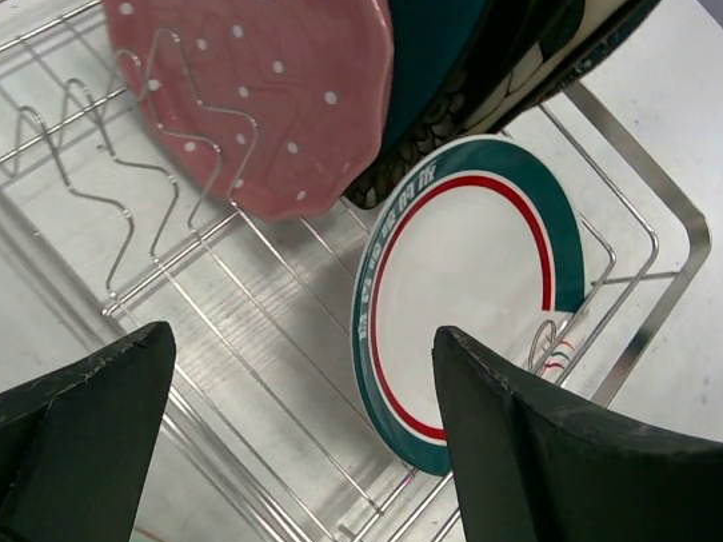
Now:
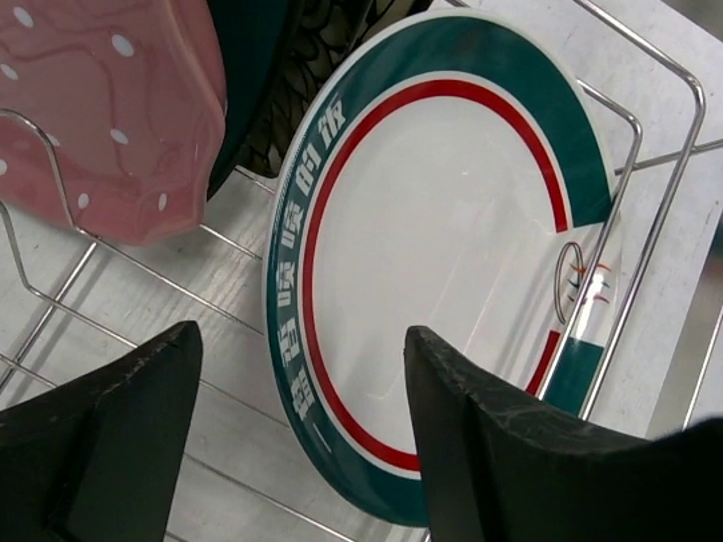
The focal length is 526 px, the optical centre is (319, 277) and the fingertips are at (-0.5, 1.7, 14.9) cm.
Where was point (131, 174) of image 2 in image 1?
[284, 174]
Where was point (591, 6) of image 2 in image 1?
[603, 175]
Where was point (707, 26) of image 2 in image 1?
[675, 211]
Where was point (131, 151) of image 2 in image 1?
[293, 159]
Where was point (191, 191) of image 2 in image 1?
[330, 191]
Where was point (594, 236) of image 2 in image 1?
[565, 321]
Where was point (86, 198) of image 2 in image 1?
[241, 182]
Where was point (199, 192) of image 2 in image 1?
[336, 193]
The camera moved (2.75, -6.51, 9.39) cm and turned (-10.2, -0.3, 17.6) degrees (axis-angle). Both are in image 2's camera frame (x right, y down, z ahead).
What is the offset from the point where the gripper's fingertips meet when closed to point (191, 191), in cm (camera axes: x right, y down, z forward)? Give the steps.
Same point in image 1: (330, 191)
Lens distortion: small
With the camera's turn undone = (330, 191) rotated by (10.2, 0.3, -17.6) degrees = (291, 93)
Disparity in x = 291 - 191 = 100 px
Pixels from centre = 291 - 319 = -28 px
Depth = (focal length * move right - pixels from centre * move ahead) / disparity = (526 * 2.75 - (-28) * 9.39) / 100 = (1446.5 - (-262.92)) / 100 = 1709.42 / 100 = 17.1 cm
Right of the camera = (x - centre x) * depth / focal length = (191 - 319) * 17.1 / 526 = -4.2 cm
Down from the camera = (y - centre y) * depth / focal length = (191 - 277) * 17.1 / 526 = -2.8 cm
Offset = (right, down, depth) - fingertips = (-4.2, -2.8, 17.1) - (-0.5, 1.7, 14.9) = (-3.7, -4.5, 2.2) cm
Is that point where the fingertips would close? no
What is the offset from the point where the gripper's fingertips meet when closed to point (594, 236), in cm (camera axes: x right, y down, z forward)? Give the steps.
Same point in image 1: (565, 321)
Lens distortion: small
With the camera's turn undone = (565, 321) rotated by (10.2, 0.3, -17.6) degrees = (559, 150)
Disparity in y = 150 - 236 = -86 px
Pixels from centre = 150 - 277 = -127 px
Depth = (focal length * move down - pixels from centre * move ahead) / disparity = (526 * (-6.51) - (-127) * 9.39) / (-86) = (-3424.26 - (-1192.53)) / (-86) = -2231.73 / (-86) = 26.0 cm
Right of the camera ≈ 13.8 cm
Down from the camera ≈ -2.0 cm
Offset = (right, down, depth) - fingertips = (13.8, -2.0, 26.0) - (-0.5, 1.7, 14.9) = (14.3, -3.7, 11.1) cm
Is that point where the fingertips would close? no
